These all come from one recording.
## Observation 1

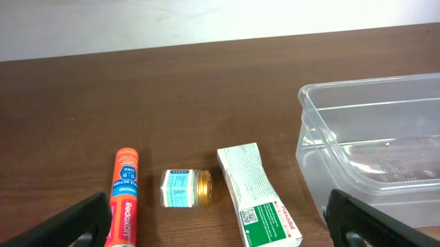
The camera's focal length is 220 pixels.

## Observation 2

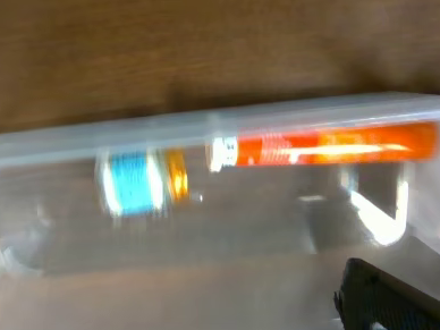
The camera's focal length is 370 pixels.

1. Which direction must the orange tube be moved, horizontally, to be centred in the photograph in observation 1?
Right
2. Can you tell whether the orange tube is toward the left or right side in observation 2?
Right
